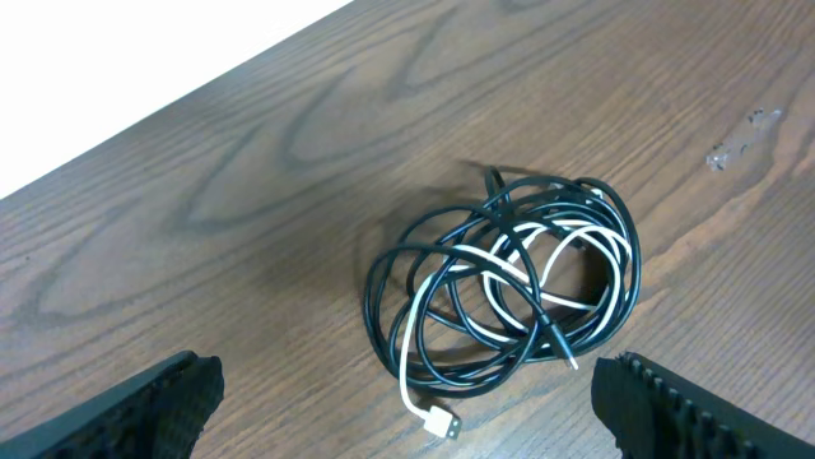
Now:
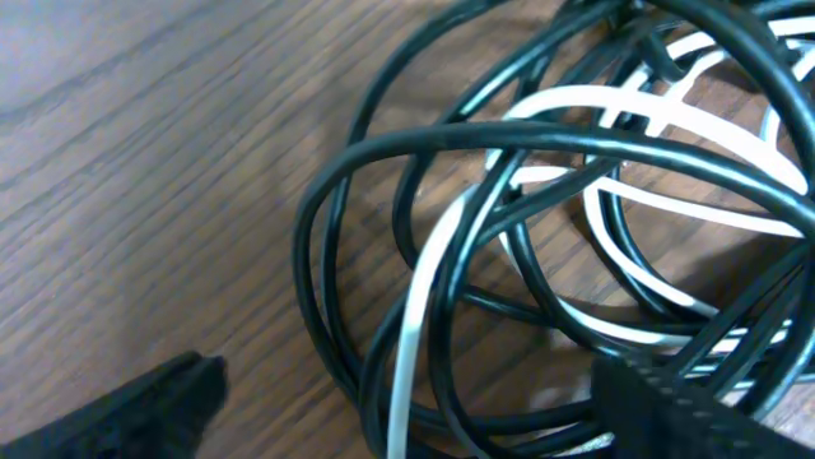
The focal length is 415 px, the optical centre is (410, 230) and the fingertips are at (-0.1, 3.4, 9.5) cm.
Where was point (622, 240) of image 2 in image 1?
[498, 298]
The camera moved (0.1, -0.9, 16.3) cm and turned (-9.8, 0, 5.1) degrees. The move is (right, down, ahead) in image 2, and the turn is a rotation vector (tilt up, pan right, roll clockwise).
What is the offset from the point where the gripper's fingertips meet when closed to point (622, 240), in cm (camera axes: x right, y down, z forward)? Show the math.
In image 1: (498, 298)
Lens distortion: small
Without the rotation = (498, 298) rotated by (9.8, 0, -5.1) degrees = (499, 219)
Parallax in x = 499 - 622 = -123 px
Pixels from centre = 499 - 410 = 89 px
Depth = (focal length * move right - pixels from centre * move ahead) / parallax = (415 * 0.1 - 89 * 16.3) / (-123) = (41.5 - 1450.7) / (-123) = -1409.2 / (-123) = 11.5 cm
Right of the camera = (x - centre x) * depth / focal length = (622 - 410) * 11.5 / 415 = 5.9 cm
Down from the camera = (y - centre y) * depth / focal length = (240 - 230) * 11.5 / 415 = 0.3 cm
From the fingertips = (right, down, depth) - fingertips = (5.9, 0.3, 11.5) - (-0.1, 3.4, 9.5) = (6.0, -3.1, 2.0) cm
Between the fingers? no
